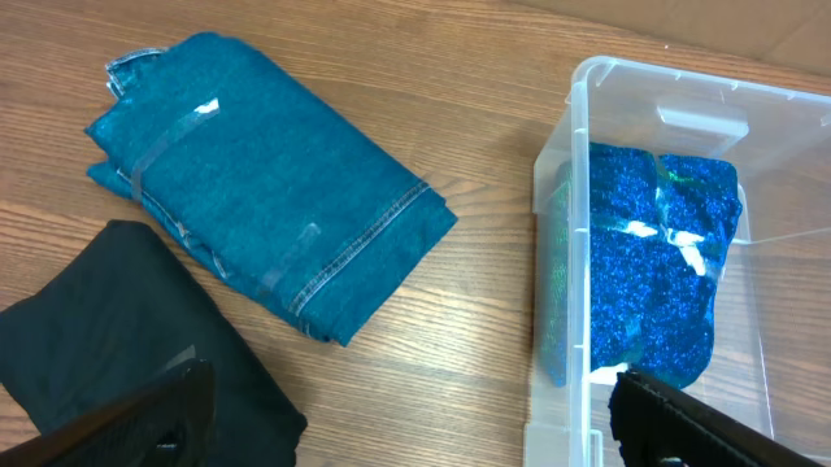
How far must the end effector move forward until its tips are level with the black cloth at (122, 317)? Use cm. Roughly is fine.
Around 19 cm to go.
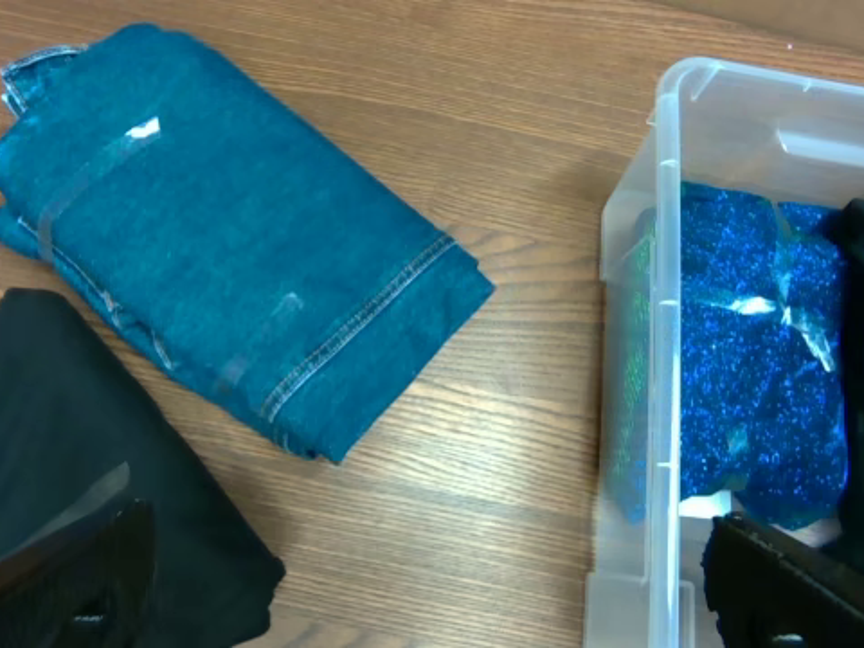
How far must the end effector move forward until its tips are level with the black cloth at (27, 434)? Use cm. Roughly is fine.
Around 19 cm to go.
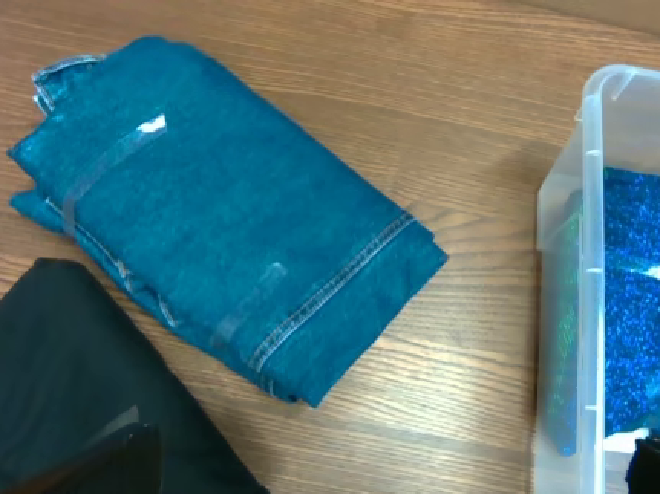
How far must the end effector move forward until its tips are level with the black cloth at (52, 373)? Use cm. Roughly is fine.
Around 19 cm to go.
